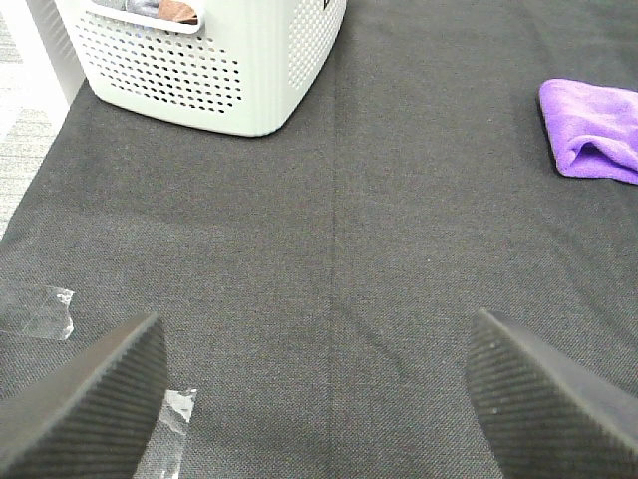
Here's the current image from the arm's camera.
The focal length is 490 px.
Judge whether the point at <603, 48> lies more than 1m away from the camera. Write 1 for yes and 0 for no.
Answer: 0
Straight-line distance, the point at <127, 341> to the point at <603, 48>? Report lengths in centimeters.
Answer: 75.7cm
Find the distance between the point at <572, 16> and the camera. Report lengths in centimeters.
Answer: 72.3cm
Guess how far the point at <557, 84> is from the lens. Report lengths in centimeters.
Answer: 58.4cm
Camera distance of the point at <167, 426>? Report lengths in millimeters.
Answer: 339mm
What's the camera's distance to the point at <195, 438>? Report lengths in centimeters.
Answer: 33.4cm
